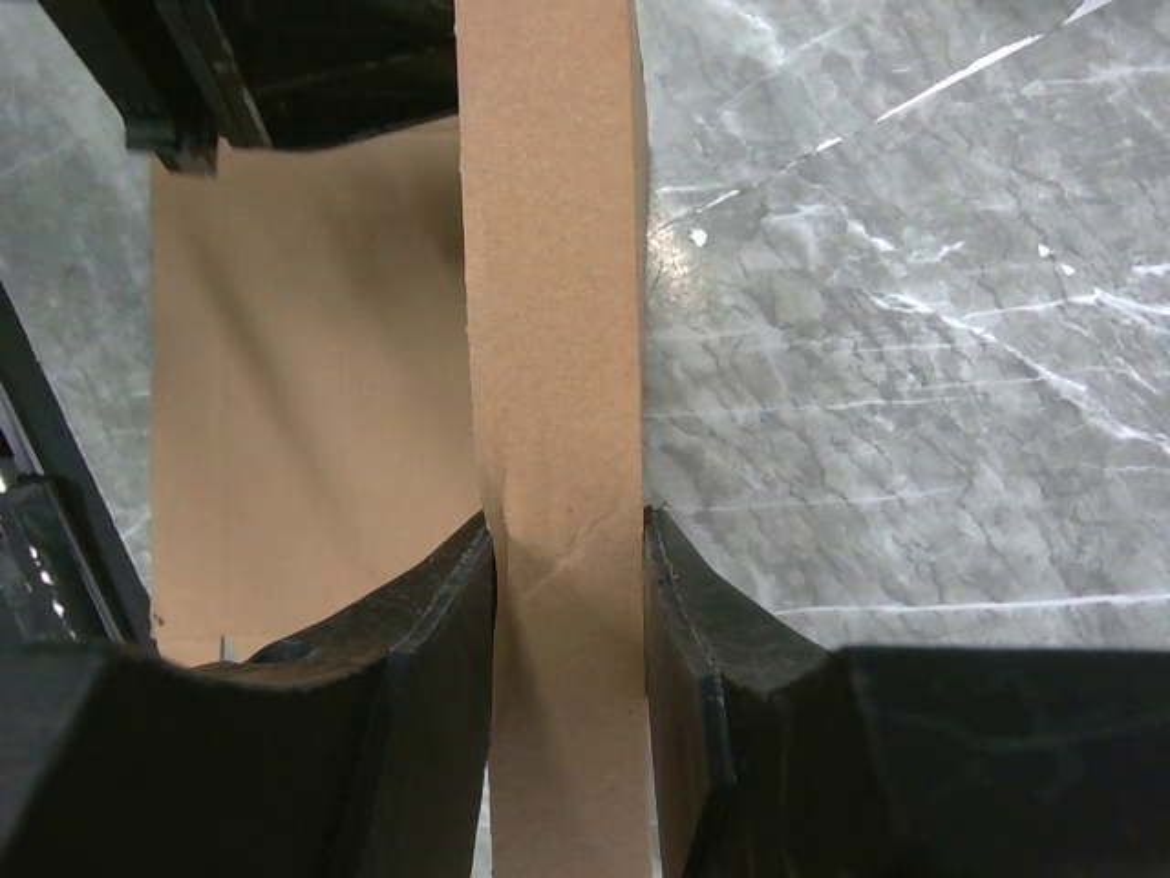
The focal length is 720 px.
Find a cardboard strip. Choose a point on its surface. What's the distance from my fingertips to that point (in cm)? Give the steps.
Where the fingertips would meet: pixel (572, 524), depth ≈ 14.9 cm
Cardboard strip: pixel (551, 74), depth ≈ 12.0 cm
Ahead = object depth − fingertip depth = 12.0 − 14.9 = -2.9 cm
Right of the fingertips ≈ -0.3 cm
Down from the fingertips ≈ -7.9 cm
Total distance = √(ahead² + right² + down²) = √((-2.9)² + (-0.3)² + (-7.9)²) = 8.4 cm
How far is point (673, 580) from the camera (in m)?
0.101
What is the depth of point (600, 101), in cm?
12.2
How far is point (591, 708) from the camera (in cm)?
12.8
